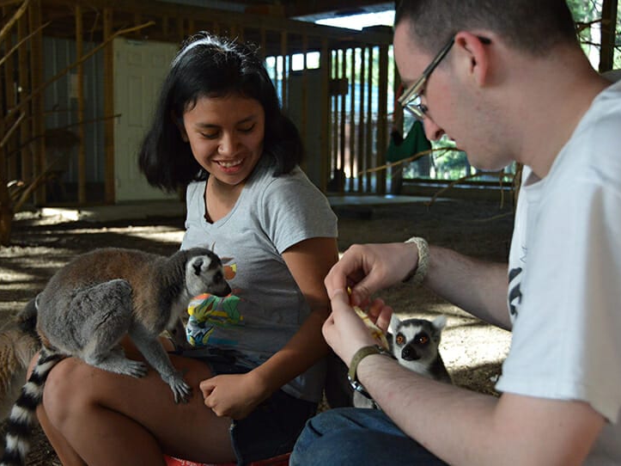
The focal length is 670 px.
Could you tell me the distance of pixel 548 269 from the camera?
78 centimetres

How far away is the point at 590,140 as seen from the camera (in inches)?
31.4

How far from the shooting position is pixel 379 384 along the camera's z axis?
0.97 metres

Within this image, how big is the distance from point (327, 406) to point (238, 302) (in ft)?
3.20

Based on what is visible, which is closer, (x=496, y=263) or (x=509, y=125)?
(x=509, y=125)

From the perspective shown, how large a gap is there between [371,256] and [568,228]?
62cm

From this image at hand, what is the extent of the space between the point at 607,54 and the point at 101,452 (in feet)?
10.6

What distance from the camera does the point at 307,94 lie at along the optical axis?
1177 cm

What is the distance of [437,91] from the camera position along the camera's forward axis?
0.98 metres

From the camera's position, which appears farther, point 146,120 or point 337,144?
point 337,144

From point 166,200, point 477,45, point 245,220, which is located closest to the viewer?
point 477,45

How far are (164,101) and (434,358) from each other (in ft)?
4.12

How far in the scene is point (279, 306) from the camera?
5.80 feet

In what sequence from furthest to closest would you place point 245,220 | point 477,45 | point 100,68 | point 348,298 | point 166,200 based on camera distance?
point 100,68
point 166,200
point 245,220
point 348,298
point 477,45

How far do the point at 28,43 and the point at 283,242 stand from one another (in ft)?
28.0

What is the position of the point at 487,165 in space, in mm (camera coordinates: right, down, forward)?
(265, -101, 1009)

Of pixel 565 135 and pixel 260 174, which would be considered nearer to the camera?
pixel 565 135

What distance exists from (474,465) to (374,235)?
19.5 feet

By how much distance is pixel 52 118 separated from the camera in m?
10.9

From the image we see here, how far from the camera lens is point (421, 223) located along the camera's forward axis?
25.9 feet

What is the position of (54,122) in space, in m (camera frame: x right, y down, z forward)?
(-4.18, -1.80, 10.96)

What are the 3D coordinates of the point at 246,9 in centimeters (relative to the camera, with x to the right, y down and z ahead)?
(-102, -359, 1081)

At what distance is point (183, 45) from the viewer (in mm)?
2095
